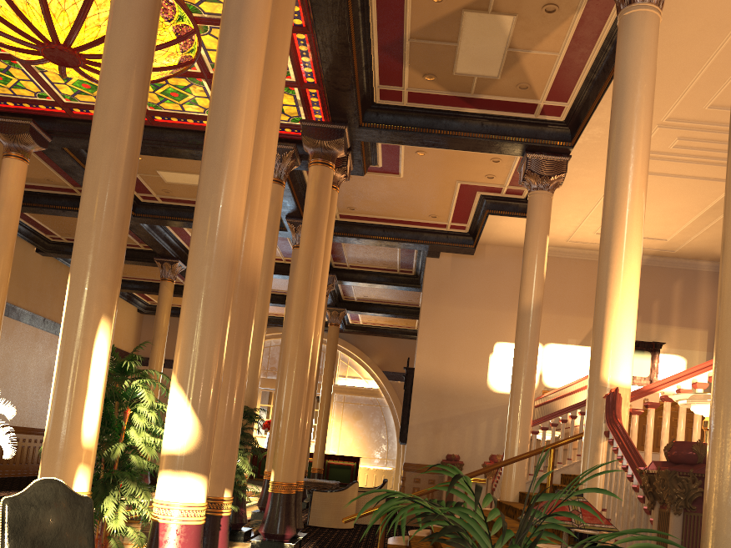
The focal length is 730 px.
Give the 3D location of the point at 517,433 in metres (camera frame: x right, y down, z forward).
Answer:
(2.15, 2.20, 9.79)

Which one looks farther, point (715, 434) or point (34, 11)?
point (34, 11)

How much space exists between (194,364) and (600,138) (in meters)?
7.92

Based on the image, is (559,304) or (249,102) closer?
(249,102)

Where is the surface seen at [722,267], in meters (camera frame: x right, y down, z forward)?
(0.90, -0.02, 1.81)

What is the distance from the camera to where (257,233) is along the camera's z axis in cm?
622

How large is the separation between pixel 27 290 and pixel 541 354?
522 inches

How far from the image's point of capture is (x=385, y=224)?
15.4m

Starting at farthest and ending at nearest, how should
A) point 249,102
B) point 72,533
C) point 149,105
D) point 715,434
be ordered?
point 149,105 → point 249,102 → point 72,533 → point 715,434

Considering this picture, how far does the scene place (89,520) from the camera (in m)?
3.72

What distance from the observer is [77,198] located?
15905mm

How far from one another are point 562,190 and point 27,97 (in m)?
8.65

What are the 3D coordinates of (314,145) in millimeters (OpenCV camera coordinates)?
(-723, -1748, 10598)

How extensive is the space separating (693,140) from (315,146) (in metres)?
5.38

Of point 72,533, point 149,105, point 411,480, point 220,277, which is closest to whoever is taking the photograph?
point 72,533

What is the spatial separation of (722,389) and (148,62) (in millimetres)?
5114

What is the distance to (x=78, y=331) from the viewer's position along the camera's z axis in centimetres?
515

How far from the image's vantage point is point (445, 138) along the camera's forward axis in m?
10.6

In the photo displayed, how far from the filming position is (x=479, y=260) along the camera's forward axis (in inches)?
641

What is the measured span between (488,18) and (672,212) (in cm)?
672

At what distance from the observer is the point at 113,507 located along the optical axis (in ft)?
18.6

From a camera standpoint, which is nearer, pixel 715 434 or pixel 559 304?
pixel 715 434

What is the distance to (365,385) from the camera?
26.7 meters
